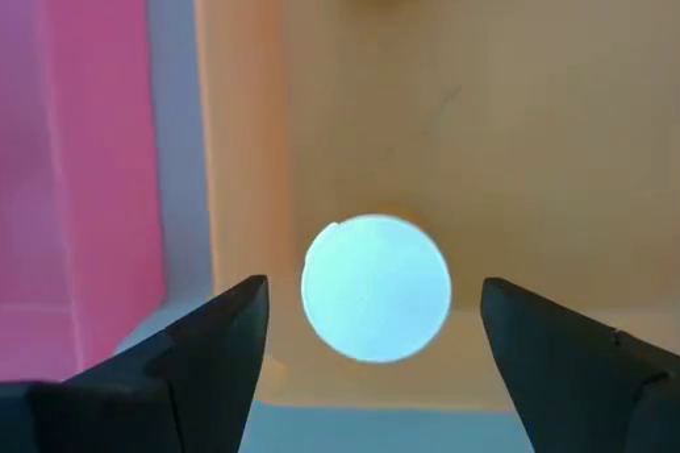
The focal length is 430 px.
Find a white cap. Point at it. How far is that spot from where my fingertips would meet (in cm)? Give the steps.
Where the fingertips would meet: at (378, 294), depth: about 11.0 cm
White cap: at (375, 282), depth: about 13.5 cm
Ahead = object depth - fingertip depth = 13.5 - 11.0 = 2.5 cm
Right of the fingertips: about 0.1 cm
Down from the fingertips: about 0.1 cm
Straight-line distance = sqrt(ahead^2 + right^2 + down^2) = sqrt(2.5^2 + 0.1^2 + 0.1^2) = 2.5 cm
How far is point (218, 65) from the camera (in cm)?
19.5
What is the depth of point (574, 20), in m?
0.17
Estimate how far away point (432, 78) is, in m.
0.18
